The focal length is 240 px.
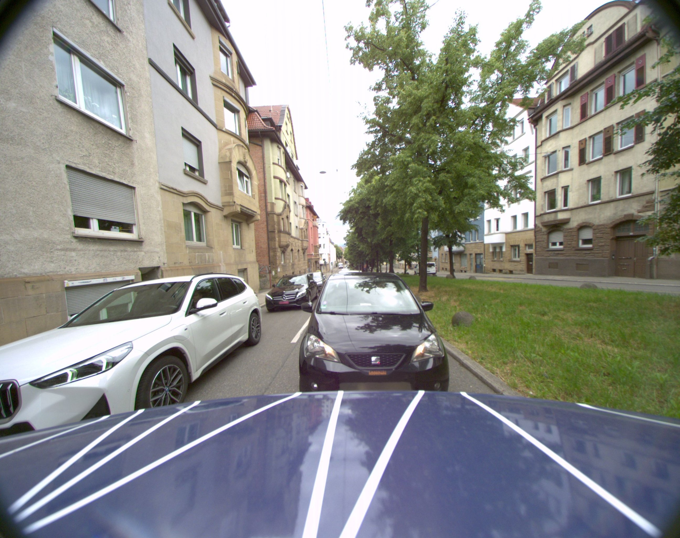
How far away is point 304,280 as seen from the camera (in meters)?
11.4

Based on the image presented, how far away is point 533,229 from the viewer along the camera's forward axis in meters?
23.4

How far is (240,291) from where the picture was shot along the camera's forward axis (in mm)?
5339

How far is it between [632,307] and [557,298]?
1664 millimetres

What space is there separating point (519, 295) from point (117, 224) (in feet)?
45.3

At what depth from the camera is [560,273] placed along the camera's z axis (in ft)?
67.5

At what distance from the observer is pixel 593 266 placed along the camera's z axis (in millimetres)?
17740

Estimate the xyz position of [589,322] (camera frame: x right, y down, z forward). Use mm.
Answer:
(5202, 1065, 5014)

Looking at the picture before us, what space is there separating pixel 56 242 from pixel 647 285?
24.4 m

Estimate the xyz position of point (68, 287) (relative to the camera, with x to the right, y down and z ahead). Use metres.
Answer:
(-6.42, 0.37, 5.62)

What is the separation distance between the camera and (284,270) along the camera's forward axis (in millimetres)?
24457

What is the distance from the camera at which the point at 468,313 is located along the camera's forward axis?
6.65 m

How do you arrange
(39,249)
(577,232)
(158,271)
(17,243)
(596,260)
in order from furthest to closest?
1. (577,232)
2. (596,260)
3. (158,271)
4. (39,249)
5. (17,243)

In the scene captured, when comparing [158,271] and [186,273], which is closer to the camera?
[158,271]

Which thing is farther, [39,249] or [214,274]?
[214,274]

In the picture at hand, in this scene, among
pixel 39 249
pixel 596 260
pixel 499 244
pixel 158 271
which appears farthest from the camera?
pixel 499 244

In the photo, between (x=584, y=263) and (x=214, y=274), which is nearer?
(x=214, y=274)

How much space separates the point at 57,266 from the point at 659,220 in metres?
13.3

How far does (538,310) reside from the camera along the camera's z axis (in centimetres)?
647

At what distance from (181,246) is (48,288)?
4626 mm

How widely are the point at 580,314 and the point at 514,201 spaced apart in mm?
3902

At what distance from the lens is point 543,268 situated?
22.2 meters

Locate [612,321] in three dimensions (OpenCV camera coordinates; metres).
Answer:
(5.47, 1.00, 4.82)
